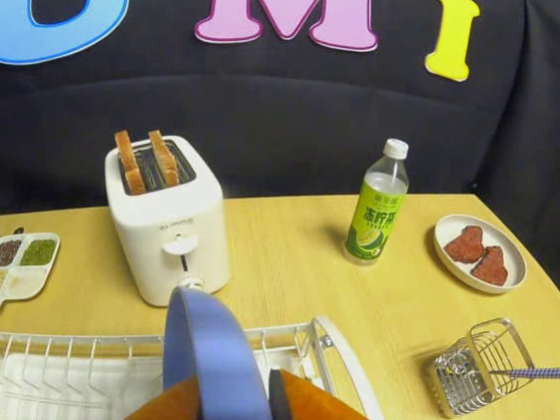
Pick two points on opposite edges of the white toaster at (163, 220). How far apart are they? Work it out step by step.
Physical size ~ 11.5 cm
Endpoints: (118, 233), (222, 204)
Apparent size = sqrt((222 - 118)**2 + (233 - 204)**2) = 108 px
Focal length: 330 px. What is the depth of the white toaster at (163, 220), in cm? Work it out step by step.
Distance = focal length * physical size / apparent size = 330 * 11.5 / 108 = 35.1 cm
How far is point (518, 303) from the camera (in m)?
0.407
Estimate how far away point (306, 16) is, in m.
0.422
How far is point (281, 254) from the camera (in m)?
0.509
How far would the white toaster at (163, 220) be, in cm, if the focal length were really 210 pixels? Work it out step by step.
Distance = focal length * physical size / apparent size = 210 * 11.5 / 108 = 22.4 cm
